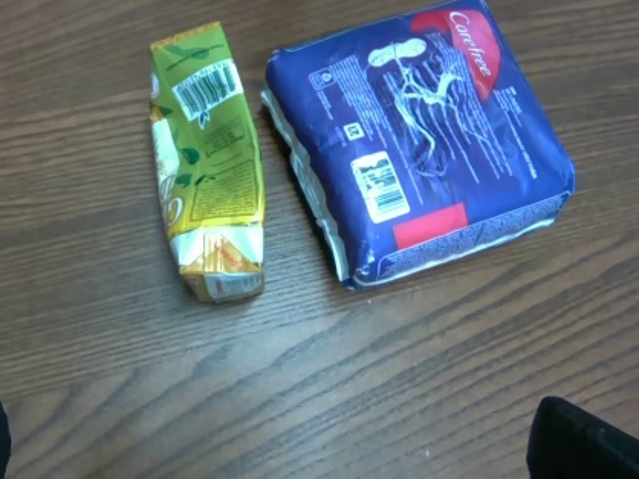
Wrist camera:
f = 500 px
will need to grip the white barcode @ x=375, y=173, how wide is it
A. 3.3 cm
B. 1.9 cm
B

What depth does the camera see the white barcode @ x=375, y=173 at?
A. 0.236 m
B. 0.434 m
A

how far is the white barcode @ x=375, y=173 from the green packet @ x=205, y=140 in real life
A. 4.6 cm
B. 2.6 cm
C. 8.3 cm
C

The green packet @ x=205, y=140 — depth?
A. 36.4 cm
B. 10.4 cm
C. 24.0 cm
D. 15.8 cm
C

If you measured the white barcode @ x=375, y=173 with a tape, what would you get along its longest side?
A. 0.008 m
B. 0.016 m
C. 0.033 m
C

